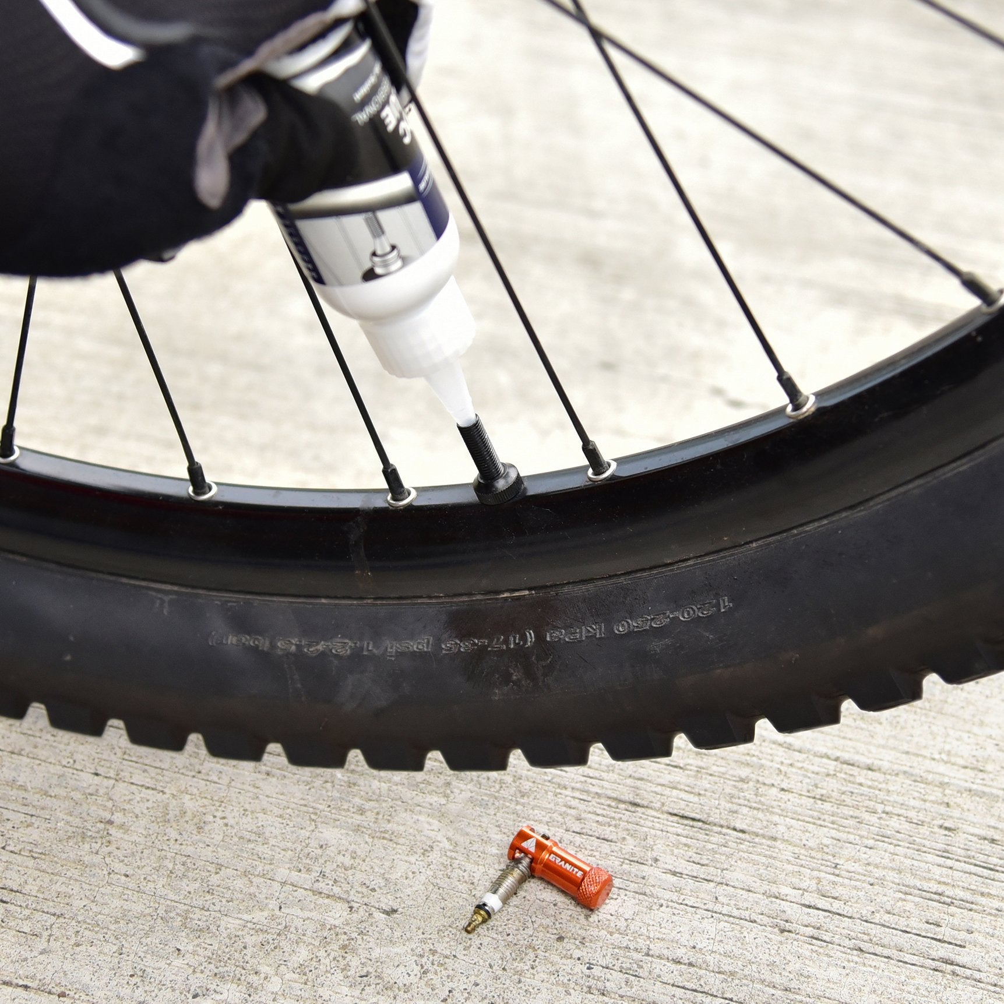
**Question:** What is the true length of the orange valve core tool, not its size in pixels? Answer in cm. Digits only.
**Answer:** 3.4

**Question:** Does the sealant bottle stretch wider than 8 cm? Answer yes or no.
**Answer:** No

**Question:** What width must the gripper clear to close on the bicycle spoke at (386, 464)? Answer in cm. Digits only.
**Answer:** 0.2

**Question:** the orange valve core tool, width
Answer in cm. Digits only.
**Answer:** 1.1

